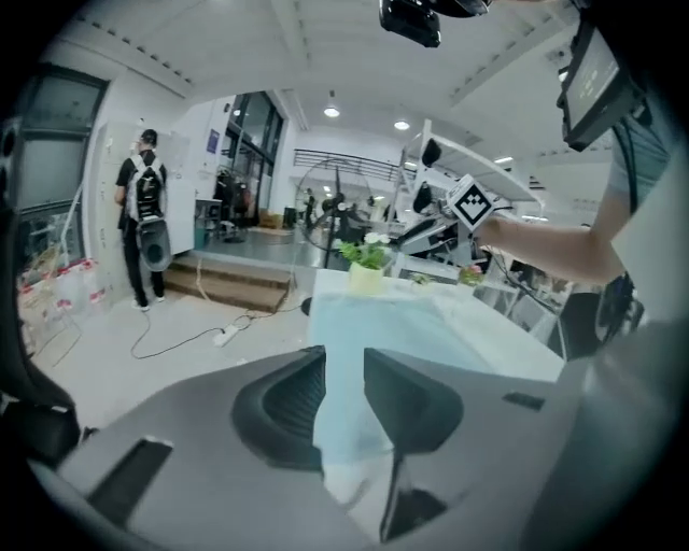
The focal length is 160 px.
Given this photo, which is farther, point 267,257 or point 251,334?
point 267,257

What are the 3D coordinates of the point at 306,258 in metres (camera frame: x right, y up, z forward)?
(-0.576, 0.200, 2.450)

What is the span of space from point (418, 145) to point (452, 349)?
74.45 inches

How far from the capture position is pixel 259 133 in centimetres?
391.5

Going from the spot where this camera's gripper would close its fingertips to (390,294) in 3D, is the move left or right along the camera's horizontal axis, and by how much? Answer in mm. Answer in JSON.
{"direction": "right", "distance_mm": 142}

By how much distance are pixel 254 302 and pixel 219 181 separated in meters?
3.010

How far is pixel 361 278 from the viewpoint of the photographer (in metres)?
0.475

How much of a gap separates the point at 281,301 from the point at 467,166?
2535mm

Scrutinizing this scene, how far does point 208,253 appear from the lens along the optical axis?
195.3cm

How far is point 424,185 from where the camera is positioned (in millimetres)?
1184

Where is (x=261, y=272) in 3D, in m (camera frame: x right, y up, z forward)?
(-1.007, -0.013, 1.855)

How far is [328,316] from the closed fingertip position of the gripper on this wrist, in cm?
23.7

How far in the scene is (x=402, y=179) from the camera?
166.9 cm

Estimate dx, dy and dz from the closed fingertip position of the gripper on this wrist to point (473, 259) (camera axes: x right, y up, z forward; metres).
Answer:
(0.257, 0.078, 0.172)

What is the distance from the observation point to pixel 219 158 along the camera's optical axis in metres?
2.419

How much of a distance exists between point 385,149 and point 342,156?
1.953m

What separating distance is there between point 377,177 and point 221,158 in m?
5.979

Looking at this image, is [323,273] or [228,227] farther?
[228,227]

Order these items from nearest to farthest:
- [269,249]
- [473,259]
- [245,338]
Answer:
[473,259]
[245,338]
[269,249]

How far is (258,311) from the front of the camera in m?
1.453

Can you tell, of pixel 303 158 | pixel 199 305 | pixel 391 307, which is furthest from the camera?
pixel 303 158

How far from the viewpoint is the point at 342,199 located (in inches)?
50.50

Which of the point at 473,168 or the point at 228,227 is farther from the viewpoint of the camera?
the point at 228,227

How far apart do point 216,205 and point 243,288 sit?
6.956ft

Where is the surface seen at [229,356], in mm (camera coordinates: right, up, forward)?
(-779, -583, 903)

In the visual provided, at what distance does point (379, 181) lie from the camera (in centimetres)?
664.7

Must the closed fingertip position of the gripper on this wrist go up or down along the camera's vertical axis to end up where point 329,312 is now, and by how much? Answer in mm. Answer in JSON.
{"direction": "down", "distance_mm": 38}
